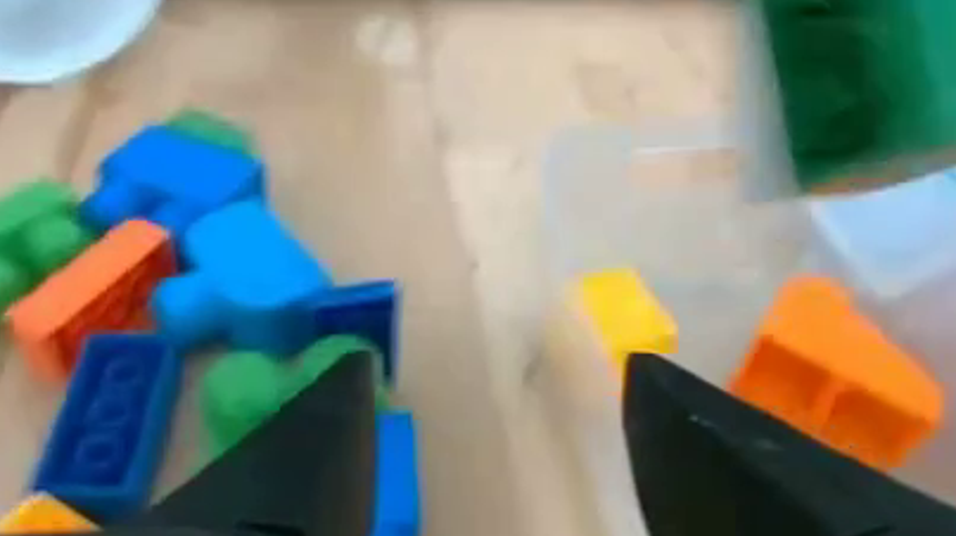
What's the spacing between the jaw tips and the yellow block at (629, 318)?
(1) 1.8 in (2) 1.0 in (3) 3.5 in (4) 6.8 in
4
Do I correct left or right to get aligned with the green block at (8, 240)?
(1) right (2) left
2
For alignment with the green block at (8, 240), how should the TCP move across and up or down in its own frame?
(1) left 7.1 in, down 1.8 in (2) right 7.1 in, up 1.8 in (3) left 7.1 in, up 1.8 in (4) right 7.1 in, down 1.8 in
1
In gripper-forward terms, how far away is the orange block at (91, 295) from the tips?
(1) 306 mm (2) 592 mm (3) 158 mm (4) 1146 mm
3
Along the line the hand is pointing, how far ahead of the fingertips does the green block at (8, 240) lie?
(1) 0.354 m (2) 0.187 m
2
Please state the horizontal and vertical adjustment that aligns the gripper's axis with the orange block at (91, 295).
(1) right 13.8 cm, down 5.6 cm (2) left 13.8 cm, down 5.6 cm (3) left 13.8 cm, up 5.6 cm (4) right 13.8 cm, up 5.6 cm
2
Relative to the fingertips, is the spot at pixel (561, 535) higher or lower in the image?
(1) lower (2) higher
1
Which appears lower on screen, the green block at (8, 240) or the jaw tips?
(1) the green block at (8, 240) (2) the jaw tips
2
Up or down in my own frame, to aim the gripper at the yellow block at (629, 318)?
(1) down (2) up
1
